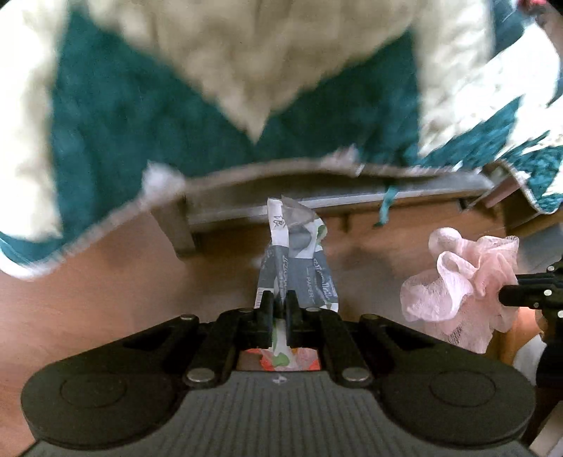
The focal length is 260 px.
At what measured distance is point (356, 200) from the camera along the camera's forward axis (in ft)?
1.018

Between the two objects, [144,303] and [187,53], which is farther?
[144,303]

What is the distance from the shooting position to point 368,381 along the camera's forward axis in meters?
0.054

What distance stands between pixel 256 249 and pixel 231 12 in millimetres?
325

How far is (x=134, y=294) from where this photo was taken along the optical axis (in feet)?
1.071

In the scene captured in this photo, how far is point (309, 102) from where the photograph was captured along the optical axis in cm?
13.3

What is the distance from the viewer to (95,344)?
0.946 feet

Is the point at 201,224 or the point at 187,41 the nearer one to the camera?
the point at 187,41

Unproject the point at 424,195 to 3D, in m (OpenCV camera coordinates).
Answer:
(0.212, -0.056, 0.336)

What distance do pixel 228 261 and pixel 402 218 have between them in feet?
1.019

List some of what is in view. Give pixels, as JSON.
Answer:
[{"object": "crumpled paper wrapper", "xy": [297, 260]}]

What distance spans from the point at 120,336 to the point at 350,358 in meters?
0.354

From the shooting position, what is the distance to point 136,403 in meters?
0.045

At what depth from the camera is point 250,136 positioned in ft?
0.497

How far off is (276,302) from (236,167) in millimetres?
95

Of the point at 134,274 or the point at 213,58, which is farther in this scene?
the point at 134,274

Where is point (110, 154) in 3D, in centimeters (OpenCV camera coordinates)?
(-8.2, -3.9, 10.7)

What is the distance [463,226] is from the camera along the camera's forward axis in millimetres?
461
